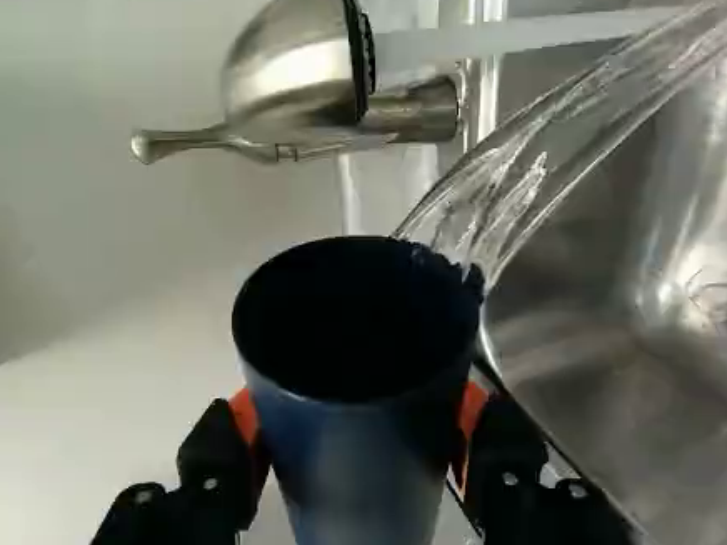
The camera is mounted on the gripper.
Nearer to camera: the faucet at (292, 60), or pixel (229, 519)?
Going with pixel (229, 519).
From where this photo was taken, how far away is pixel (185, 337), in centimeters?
48.9cm, roughly.
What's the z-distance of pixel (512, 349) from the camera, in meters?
Its depth is about 0.427m.
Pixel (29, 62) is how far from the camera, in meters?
Maybe 0.349m.
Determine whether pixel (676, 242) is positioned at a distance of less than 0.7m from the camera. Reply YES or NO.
YES
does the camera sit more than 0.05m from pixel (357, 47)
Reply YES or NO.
YES
